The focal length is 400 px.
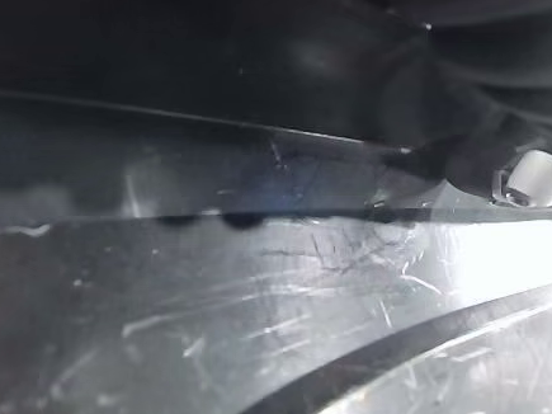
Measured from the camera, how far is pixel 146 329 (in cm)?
12.1

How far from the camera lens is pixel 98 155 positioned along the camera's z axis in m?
0.110

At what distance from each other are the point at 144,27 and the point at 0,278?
0.077 metres

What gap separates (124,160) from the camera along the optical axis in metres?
0.116

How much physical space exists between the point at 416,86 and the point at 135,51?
78mm

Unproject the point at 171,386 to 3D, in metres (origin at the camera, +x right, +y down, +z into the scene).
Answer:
(-0.029, 0.051, 0.117)

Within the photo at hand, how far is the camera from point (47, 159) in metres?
0.113

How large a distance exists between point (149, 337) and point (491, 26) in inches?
4.60

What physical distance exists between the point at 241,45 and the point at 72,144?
4.7cm

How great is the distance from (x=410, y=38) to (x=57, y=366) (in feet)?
0.418

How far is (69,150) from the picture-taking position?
0.107 metres

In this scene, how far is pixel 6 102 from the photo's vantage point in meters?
0.099

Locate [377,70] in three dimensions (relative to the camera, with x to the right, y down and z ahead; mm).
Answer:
(30, -40, 114)

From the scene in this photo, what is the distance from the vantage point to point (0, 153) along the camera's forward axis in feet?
0.354

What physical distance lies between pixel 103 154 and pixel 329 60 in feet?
0.210

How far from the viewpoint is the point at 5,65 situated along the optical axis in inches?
3.67

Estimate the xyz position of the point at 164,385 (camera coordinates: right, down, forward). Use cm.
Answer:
(-3.1, 5.0, 11.6)

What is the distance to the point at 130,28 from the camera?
9.5 cm
